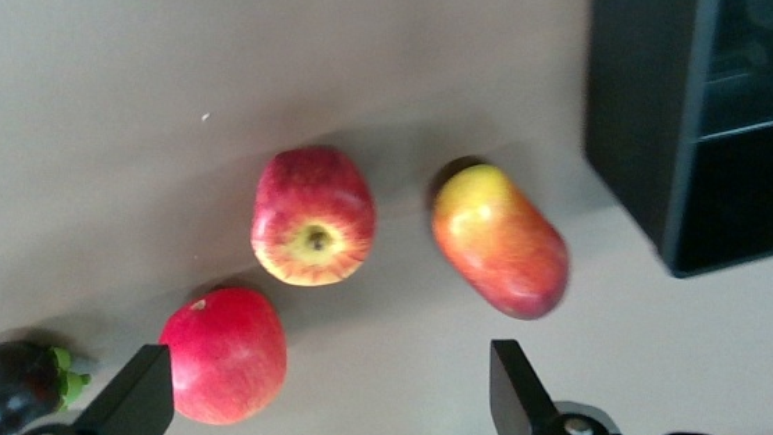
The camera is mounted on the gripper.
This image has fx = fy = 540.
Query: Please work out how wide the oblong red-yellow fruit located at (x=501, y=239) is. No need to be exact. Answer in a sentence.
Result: The width across the oblong red-yellow fruit located at (x=501, y=239) works out to 59 mm.
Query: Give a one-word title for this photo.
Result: Produce
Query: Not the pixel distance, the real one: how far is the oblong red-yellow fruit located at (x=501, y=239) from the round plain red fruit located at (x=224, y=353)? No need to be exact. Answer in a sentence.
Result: The direct distance between the oblong red-yellow fruit located at (x=501, y=239) and the round plain red fruit located at (x=224, y=353) works out to 167 mm.
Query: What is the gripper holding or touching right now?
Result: The gripper is open and doesn't appear to be holding anything.
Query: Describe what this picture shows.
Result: Several pieces of red and yellow fruit and a dark, glossy item with a green top lie on a pale surface, with a black box-like object at the upper right and black gripper fingers at the bottom.
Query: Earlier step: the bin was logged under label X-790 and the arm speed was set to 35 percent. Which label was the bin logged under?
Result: X-790
